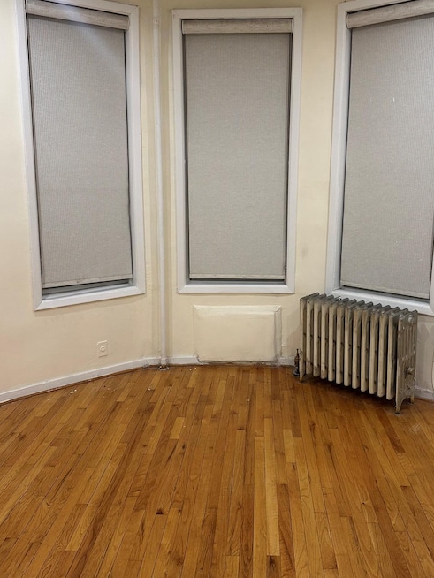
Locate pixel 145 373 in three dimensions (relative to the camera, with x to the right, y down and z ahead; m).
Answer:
(-0.57, 0.68, 4.09)

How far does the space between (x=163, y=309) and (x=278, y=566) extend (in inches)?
90.9

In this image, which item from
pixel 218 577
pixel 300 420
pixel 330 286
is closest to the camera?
pixel 218 577

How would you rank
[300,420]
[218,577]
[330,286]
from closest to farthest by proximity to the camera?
1. [218,577]
2. [300,420]
3. [330,286]

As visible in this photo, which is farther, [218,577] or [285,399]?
[285,399]

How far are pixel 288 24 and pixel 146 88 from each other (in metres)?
1.17

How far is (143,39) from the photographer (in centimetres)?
371

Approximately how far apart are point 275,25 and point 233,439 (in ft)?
9.64

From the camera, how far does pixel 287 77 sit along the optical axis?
147 inches

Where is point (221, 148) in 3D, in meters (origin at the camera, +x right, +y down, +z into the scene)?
(0.04, -1.11, 3.89)

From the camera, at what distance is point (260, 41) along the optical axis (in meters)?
3.70

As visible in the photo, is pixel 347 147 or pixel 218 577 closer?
pixel 218 577

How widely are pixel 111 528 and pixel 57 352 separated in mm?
1726

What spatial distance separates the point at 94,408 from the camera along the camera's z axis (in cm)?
352

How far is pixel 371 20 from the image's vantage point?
3.36 metres

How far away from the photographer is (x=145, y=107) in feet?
12.5

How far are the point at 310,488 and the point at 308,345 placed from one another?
1.33 m

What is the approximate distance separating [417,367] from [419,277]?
0.65 m

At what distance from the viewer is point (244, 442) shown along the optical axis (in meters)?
3.03

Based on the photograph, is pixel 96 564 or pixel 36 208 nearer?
pixel 96 564

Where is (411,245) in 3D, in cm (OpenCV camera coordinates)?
(139, -31, 349)

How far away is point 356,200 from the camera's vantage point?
3.72m

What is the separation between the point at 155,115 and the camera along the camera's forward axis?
3.81 m
